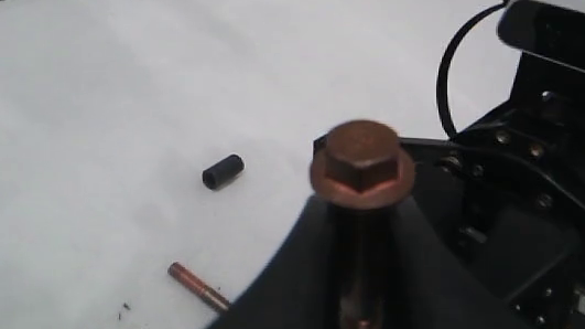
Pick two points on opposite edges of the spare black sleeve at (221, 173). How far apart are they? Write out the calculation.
Actual size: about 3.8 cm
Opposite edges: (204, 185), (242, 160)
Size in the image = sqrt((242 - 204)^2 + (185 - 160)^2) = 45 px
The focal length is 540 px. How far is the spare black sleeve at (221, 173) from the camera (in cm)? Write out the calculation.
Depth = focal length * actual size / size in the image = 540 * 3.8 / 45 = 45.6 cm
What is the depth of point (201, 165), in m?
0.455
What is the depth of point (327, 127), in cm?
58.1
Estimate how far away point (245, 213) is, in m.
0.437
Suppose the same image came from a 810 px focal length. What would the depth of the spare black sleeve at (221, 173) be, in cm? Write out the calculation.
Depth = focal length * actual size / size in the image = 810 * 3.8 / 45 = 68.4 cm
